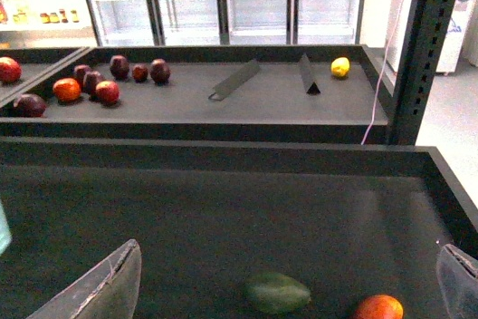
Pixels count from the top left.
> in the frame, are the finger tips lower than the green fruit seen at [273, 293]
No.
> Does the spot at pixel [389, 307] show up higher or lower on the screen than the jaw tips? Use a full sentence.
In the photo, the spot at pixel [389, 307] appears lower than the jaw tips.
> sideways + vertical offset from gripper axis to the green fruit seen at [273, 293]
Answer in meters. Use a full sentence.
In the tool frame, pointing the fingers straight at the green fruit seen at [273, 293] calls for a shift of 0.012 meters to the right and 0.336 meters down.
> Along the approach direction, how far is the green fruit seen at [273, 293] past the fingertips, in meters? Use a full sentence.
The forward offset of the green fruit seen at [273, 293] from the gripper's fingertips along the gripper's axis is 0.286 meters.
